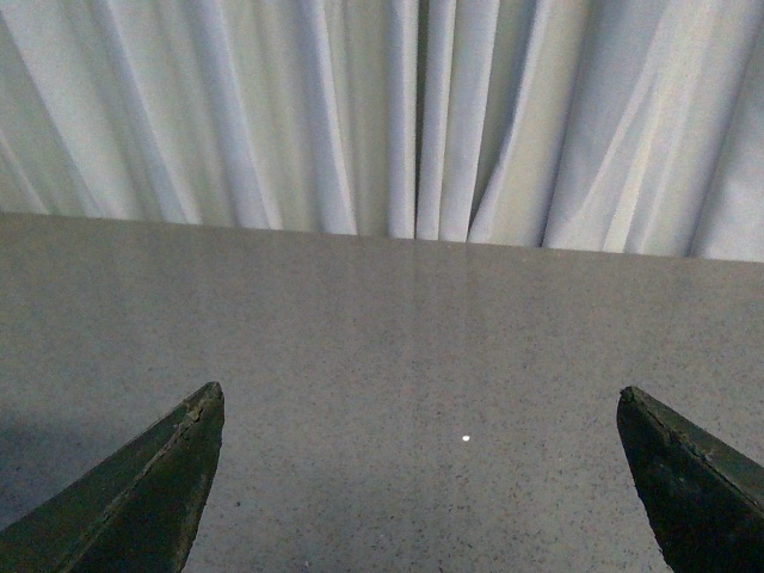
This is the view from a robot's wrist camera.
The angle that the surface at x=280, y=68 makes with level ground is 87 degrees.
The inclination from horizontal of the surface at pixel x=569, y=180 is 88 degrees.
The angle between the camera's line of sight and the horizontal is 32 degrees.
